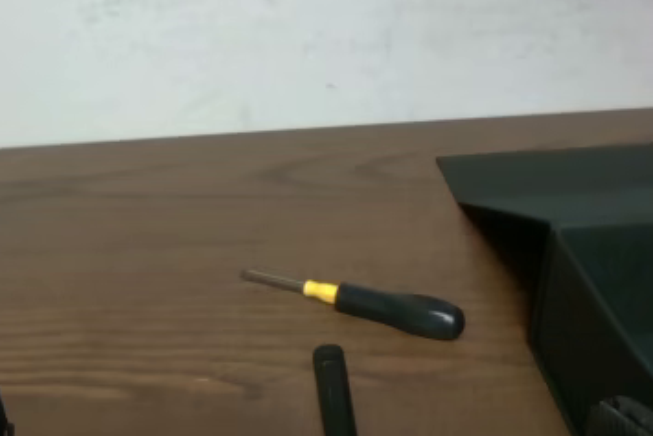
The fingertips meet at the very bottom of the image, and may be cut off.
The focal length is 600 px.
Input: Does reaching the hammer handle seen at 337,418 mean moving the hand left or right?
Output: Right.
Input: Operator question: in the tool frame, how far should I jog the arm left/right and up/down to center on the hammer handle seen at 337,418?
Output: Right by 1.8cm, down by 14.7cm.
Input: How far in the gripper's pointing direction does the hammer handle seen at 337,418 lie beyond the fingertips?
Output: 14.9cm.
